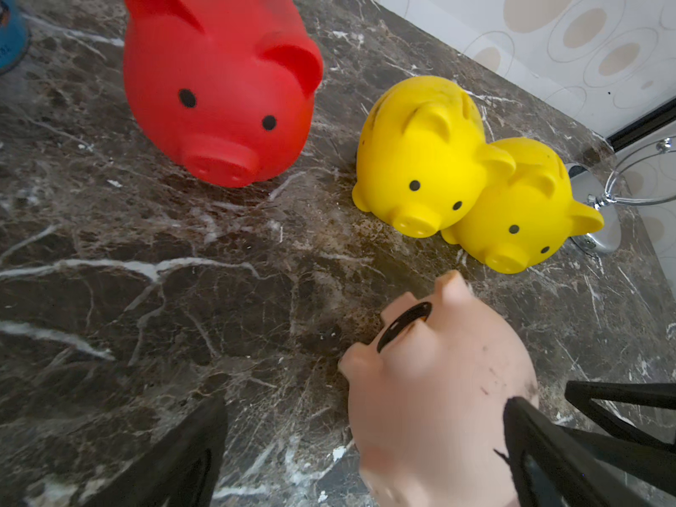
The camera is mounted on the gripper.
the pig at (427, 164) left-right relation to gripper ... right
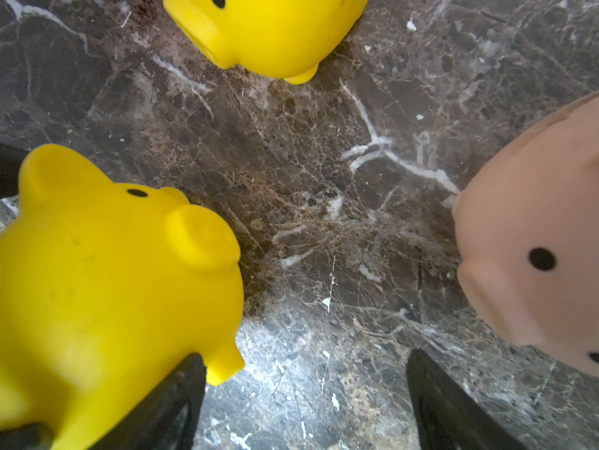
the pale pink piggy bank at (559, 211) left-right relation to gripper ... right
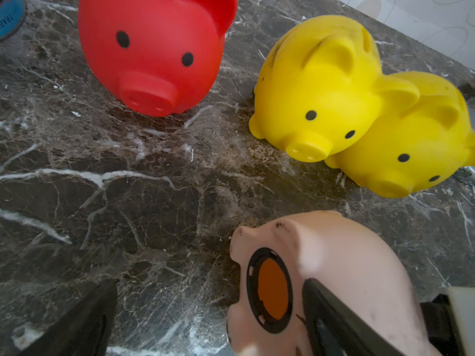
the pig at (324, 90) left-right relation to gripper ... right
